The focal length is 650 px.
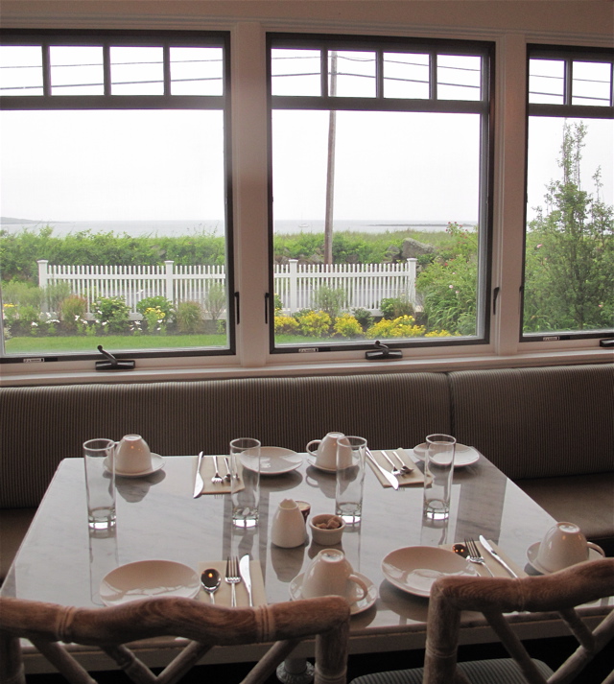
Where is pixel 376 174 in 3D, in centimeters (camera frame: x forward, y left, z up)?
(329, -35, 85)

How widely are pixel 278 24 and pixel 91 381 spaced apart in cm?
184

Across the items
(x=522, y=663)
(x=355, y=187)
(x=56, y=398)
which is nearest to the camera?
(x=522, y=663)

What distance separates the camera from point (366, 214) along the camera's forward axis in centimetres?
329

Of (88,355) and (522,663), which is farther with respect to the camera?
(88,355)

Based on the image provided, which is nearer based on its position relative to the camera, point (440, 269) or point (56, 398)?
point (56, 398)

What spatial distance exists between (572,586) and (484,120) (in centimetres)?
291

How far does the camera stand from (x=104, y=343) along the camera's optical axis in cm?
314

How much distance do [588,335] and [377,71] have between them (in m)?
1.80

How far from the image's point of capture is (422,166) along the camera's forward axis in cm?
334

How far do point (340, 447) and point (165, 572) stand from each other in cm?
47

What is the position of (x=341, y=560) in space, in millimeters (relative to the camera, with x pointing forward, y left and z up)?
(1251, -65, -420)

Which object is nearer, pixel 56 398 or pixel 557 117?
pixel 56 398

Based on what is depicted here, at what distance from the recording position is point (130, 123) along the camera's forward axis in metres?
3.05

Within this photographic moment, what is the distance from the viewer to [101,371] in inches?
120

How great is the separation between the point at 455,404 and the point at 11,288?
2.13 m

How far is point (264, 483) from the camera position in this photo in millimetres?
1930

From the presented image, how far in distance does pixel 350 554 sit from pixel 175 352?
6.15ft

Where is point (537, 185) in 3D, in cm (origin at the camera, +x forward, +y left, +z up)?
(342, -121, 82)

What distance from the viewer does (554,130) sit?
342cm

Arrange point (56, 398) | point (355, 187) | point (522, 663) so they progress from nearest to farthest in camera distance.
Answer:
point (522, 663), point (56, 398), point (355, 187)

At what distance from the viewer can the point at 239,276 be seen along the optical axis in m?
3.12

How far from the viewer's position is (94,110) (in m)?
3.02
